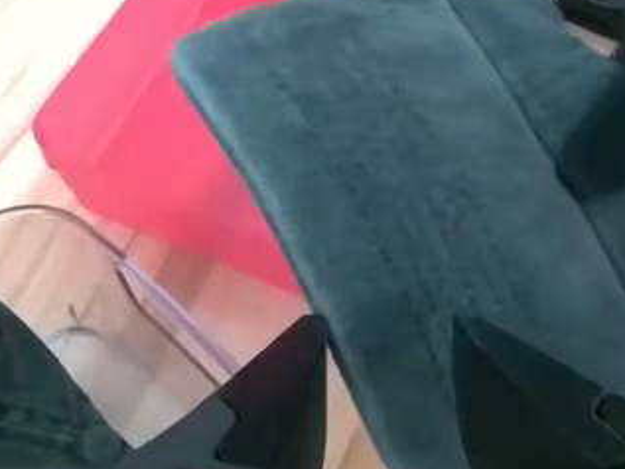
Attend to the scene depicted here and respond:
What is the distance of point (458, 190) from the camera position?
0.141 metres

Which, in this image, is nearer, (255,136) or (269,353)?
(269,353)

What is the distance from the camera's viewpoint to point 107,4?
45.8 centimetres

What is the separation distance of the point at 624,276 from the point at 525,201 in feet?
0.096

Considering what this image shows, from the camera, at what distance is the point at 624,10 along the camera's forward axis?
51.5cm

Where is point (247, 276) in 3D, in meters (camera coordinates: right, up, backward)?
(-0.038, -0.025, -0.374)

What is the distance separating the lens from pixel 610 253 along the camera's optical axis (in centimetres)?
14.5

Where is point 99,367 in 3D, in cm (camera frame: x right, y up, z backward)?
(-11.2, -7.0, -33.9)

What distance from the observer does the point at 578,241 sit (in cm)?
14.4

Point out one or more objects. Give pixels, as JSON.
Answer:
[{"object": "clear stand", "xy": [125, 278]}]

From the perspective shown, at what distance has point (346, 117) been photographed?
14.4 centimetres

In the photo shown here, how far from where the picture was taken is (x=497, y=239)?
139mm

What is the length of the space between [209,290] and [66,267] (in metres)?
0.081

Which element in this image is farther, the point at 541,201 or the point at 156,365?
the point at 156,365

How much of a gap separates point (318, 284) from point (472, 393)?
4.4 cm

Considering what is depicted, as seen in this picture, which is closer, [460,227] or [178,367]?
[460,227]

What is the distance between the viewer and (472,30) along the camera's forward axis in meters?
0.160

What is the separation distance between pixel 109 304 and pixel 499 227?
267mm
